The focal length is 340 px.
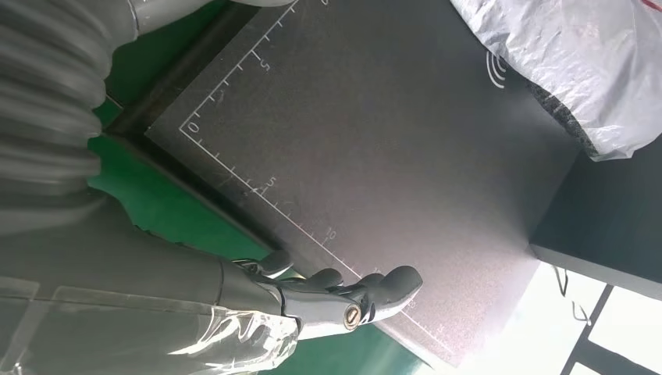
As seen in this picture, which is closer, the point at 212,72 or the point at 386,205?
the point at 212,72

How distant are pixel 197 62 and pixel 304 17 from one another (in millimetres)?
55

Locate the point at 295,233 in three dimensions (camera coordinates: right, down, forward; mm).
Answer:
(-18, 22, 180)

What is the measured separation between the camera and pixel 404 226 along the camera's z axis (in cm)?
22.2

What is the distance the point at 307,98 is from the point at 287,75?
0.015 m

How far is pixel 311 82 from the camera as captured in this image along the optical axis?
168mm

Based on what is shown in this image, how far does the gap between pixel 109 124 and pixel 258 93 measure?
63 millimetres

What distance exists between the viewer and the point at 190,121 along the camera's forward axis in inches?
5.61

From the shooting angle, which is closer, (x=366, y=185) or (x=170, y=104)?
(x=170, y=104)

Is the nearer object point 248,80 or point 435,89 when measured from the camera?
point 248,80

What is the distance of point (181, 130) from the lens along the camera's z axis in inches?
5.56

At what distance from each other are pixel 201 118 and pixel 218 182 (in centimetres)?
2.9

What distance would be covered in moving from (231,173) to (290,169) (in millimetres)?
30

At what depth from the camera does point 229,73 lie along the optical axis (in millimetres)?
147

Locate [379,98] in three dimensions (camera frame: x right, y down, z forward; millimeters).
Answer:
(28, -54, 192)

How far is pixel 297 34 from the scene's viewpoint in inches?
6.28

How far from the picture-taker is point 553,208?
12.51 inches

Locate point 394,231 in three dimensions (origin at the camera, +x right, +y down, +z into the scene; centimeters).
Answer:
(4.2, 2.6, 21.8)

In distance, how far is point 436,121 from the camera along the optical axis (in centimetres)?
21.9

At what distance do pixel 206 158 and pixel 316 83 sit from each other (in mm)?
65

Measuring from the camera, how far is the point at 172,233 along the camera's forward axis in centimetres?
16.2
